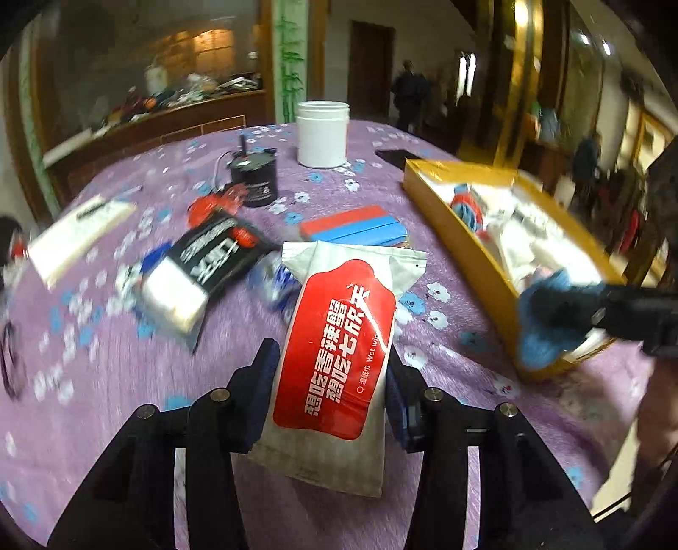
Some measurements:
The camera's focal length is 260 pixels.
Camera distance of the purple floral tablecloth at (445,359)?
6.2 in
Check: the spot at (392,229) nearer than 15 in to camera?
yep
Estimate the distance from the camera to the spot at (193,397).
5.4 in
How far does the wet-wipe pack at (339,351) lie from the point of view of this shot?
3.7 in
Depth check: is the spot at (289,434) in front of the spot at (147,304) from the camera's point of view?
yep
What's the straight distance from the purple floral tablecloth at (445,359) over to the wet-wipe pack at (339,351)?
4.0 in
